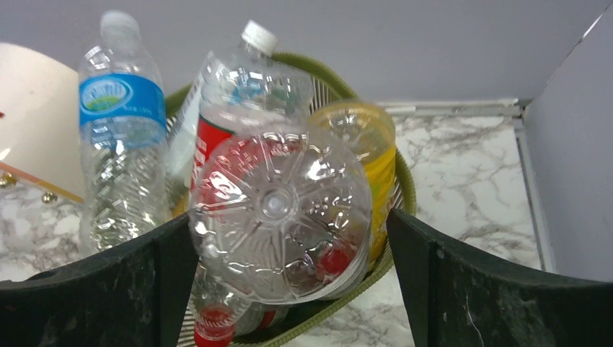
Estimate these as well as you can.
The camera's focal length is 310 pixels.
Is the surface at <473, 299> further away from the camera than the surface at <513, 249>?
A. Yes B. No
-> B. No
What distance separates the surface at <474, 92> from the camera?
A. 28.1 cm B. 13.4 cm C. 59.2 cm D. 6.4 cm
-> C. 59.2 cm
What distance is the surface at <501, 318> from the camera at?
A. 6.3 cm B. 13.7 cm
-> A. 6.3 cm
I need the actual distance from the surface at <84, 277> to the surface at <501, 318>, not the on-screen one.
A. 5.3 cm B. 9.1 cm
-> B. 9.1 cm
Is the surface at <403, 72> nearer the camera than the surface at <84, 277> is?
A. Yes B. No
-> B. No
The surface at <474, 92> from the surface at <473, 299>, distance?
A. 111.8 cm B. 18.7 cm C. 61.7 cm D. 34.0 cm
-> C. 61.7 cm
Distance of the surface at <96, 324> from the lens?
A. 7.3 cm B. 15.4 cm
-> A. 7.3 cm
